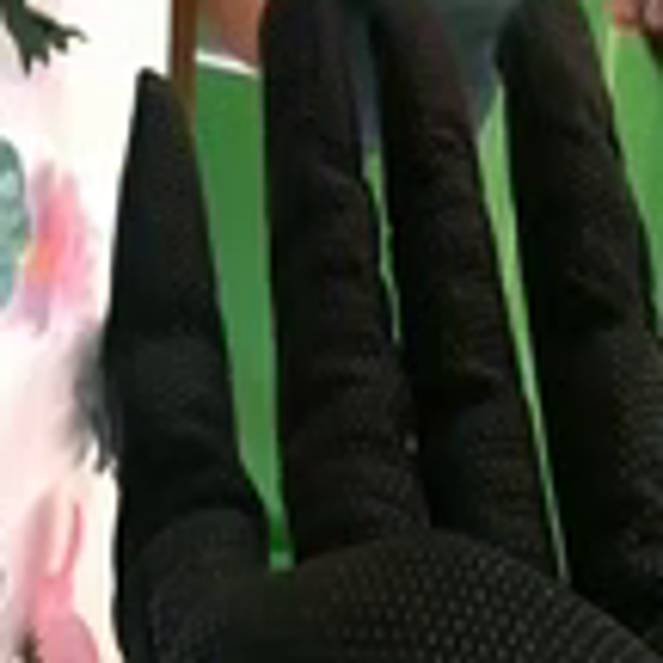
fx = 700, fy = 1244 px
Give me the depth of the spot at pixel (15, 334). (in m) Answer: Somewhere near 0.338 meters.
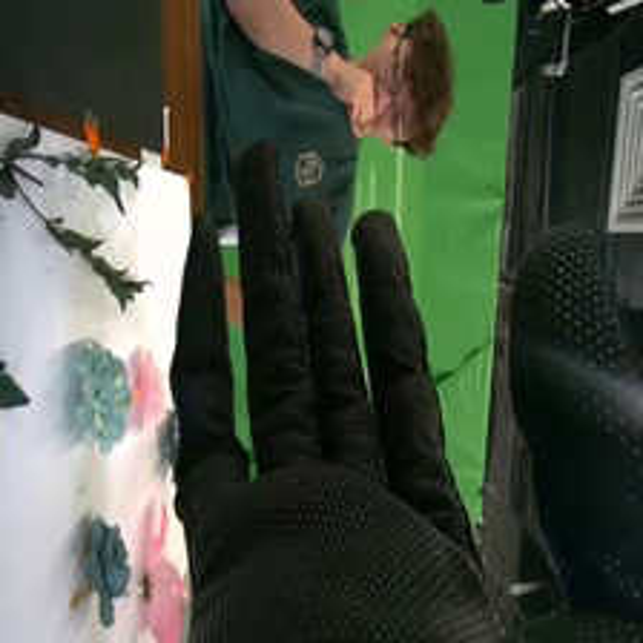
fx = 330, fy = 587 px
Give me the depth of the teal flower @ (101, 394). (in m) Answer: Somewhere near 0.226 meters.
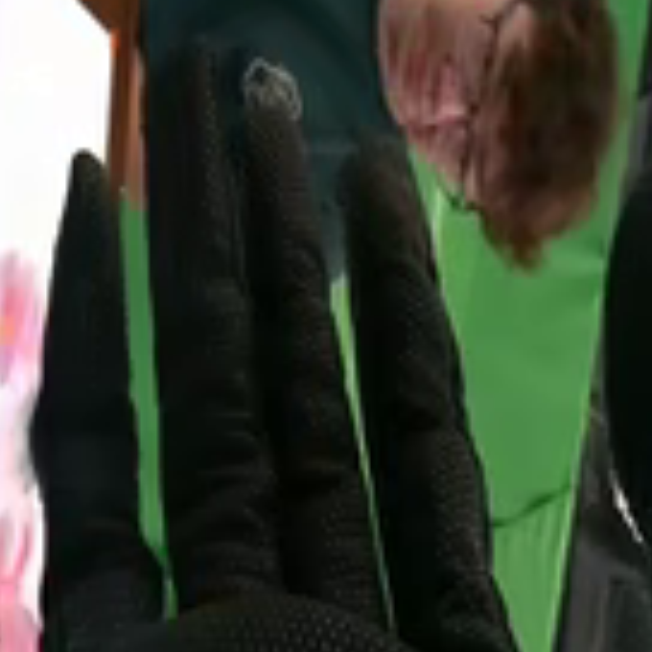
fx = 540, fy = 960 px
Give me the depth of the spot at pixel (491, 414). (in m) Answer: Somewhere near 1.563 meters.
